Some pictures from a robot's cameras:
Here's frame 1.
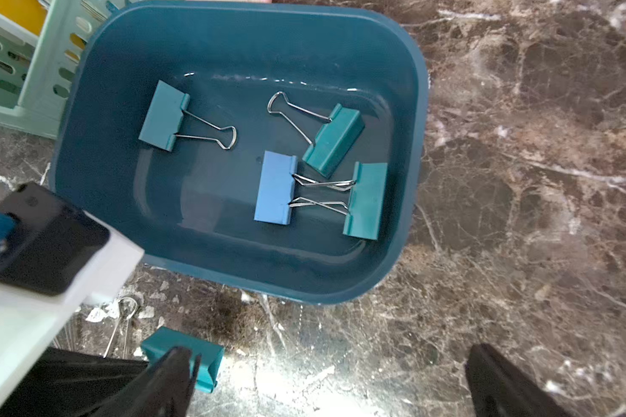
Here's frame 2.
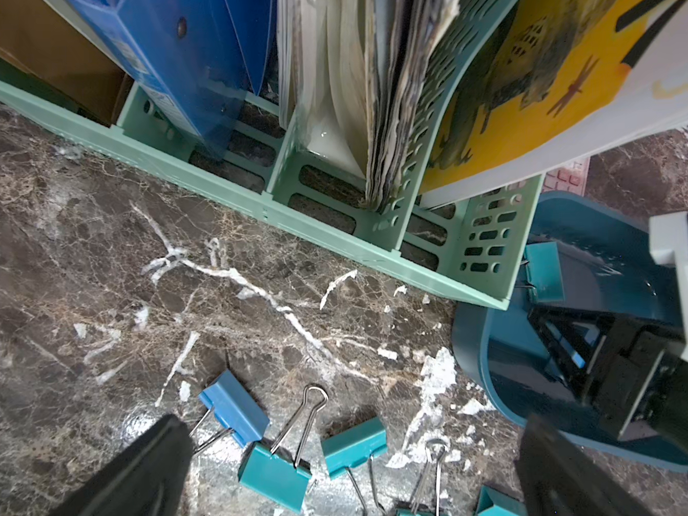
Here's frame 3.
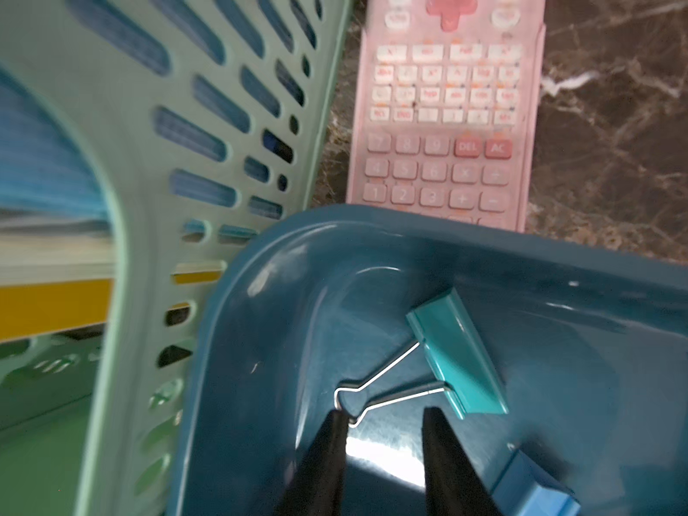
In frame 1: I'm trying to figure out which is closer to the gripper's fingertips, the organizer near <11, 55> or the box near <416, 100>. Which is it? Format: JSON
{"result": "box"}
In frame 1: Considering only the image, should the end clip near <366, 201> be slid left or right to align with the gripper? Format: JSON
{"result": "left"}
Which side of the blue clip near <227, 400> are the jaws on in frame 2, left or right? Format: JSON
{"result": "right"}
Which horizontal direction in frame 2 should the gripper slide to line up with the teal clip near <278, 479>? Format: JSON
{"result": "left"}
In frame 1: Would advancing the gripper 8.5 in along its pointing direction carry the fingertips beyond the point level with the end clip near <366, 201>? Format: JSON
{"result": true}
